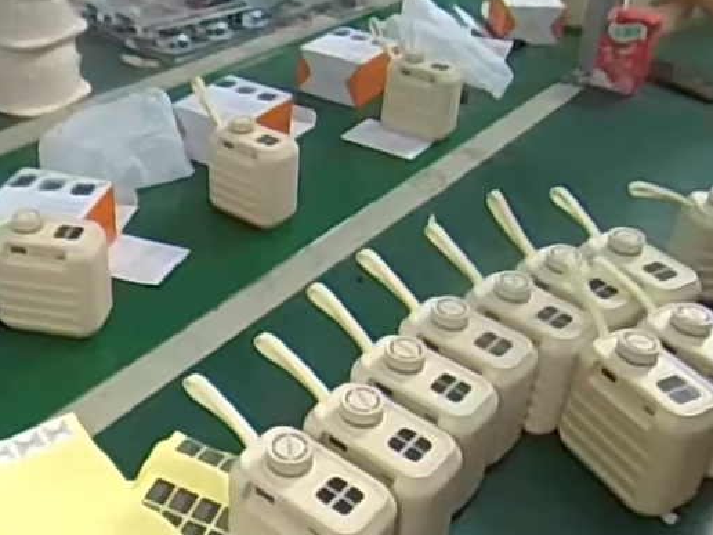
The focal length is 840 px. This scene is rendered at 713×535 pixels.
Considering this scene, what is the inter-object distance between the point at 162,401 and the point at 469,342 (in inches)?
8.97

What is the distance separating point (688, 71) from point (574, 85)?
234 millimetres

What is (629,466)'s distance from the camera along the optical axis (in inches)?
22.20

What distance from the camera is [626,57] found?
3.835 feet

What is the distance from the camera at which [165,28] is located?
4.177ft

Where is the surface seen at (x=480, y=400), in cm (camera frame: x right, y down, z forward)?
(7.4, 8.1, 52.5)

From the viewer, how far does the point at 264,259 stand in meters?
0.82

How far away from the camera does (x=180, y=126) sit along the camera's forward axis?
95.3 centimetres

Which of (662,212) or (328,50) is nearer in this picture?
(662,212)

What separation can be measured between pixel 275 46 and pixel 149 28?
0.20 m

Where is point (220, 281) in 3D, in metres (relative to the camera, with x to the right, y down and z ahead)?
(-0.128, 0.013, 0.779)

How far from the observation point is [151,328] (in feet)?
2.38

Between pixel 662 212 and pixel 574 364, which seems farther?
pixel 662 212

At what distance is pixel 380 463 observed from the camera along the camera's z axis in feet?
1.56

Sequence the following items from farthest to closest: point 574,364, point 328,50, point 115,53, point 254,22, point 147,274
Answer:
1. point 254,22
2. point 115,53
3. point 328,50
4. point 147,274
5. point 574,364

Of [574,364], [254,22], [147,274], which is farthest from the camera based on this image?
[254,22]

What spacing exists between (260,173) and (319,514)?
0.45 m

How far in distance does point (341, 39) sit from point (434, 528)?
0.82 m

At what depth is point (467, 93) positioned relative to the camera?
1.20 metres

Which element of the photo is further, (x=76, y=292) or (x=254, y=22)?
(x=254, y=22)

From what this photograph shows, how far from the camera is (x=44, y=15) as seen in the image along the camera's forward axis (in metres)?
1.01

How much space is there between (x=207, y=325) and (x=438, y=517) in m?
0.28

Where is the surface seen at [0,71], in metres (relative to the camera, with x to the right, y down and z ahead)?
(-0.455, -0.251, 1.025)
